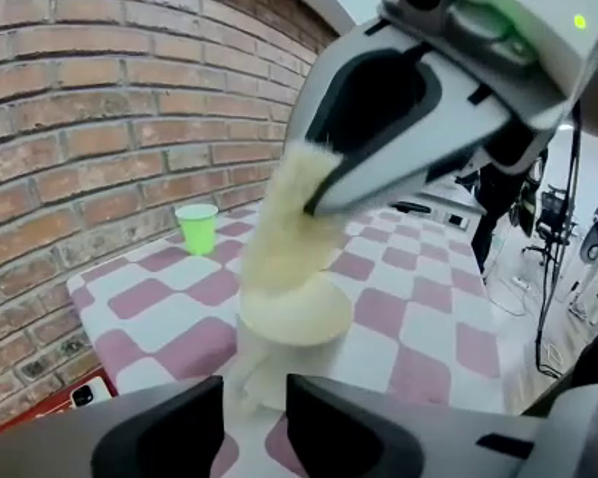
Report the depth value at the spot at pixel (61, 197). Use a full sentence.
From where the picture was taken, the spot at pixel (61, 197) is about 236mm away.
Camera-to-spot at pixel (439, 111) range? Use a full sentence.
By my estimate, the spot at pixel (439, 111) is 88mm from the camera.
Say the depth of the spot at pixel (305, 156). Use a full sentence.
The camera's distance to the spot at pixel (305, 156) comes out to 102mm.
